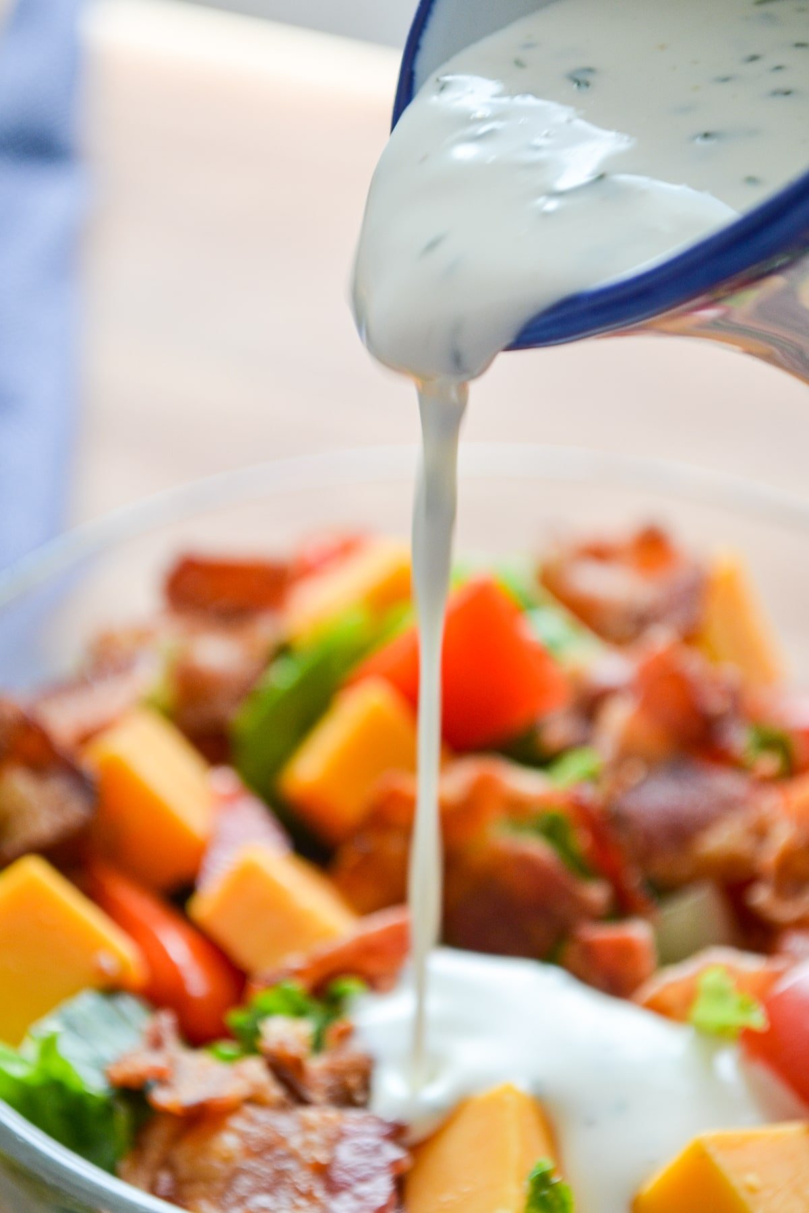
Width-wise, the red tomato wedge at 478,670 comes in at 0.9 inches.
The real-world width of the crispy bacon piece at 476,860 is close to 1.0 inches.
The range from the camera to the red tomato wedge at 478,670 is 13.5 inches.
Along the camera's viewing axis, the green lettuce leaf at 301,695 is 13.7 inches out.
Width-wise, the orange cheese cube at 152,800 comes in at 0.6 inches.
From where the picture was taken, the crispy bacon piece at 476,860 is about 12.7 inches away.
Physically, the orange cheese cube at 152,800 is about 1.0 inches in length.
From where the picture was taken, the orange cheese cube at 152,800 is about 12.9 inches away.
